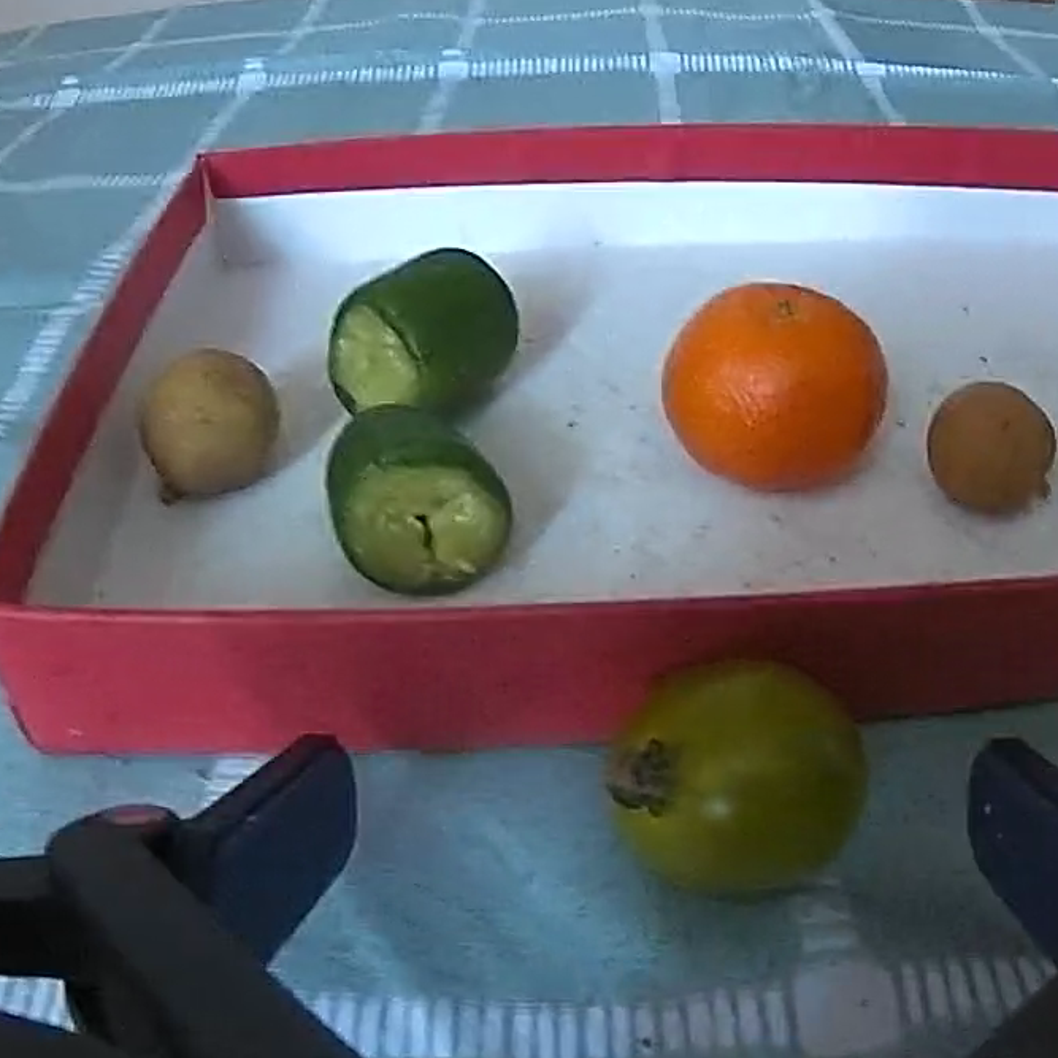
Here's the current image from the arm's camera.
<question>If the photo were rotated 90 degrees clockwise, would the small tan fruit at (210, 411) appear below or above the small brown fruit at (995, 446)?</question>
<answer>above</answer>
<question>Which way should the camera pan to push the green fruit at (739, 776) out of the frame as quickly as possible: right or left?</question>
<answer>left</answer>
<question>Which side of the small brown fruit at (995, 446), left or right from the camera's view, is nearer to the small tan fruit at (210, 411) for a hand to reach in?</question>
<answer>left</answer>
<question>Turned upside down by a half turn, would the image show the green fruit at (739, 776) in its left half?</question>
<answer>yes</answer>
